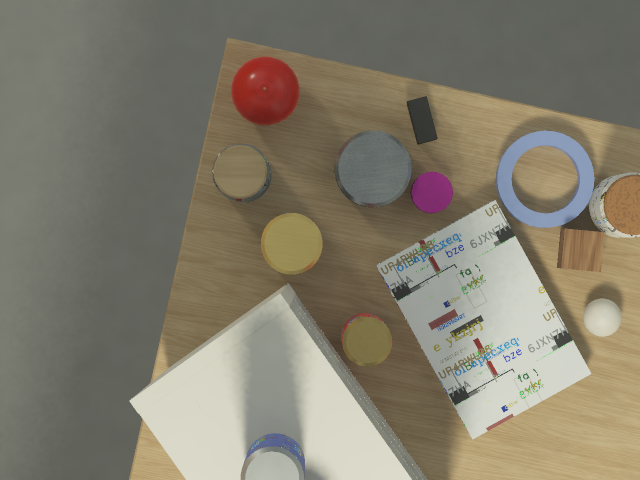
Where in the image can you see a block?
(580, 250)

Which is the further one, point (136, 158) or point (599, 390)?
point (136, 158)

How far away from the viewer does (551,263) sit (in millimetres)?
2472

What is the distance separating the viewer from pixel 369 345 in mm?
2338

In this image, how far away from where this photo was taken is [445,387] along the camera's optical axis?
2.44 meters

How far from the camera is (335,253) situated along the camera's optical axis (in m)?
2.47

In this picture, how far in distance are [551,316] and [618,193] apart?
170 millimetres

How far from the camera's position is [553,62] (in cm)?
341.6

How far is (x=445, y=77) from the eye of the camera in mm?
3416

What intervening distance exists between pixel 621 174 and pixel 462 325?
243 mm

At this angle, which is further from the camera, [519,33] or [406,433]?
[519,33]

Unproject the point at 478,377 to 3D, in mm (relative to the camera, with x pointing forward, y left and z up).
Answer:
(2436, -175, -152)

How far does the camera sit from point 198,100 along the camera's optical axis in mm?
3416

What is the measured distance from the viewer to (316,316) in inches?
97.31

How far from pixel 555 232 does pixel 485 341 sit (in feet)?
0.49

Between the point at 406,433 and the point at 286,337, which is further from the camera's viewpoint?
the point at 406,433

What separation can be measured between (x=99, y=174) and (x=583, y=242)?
1177mm

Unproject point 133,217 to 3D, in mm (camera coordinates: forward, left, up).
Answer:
(3416, 289, 35)
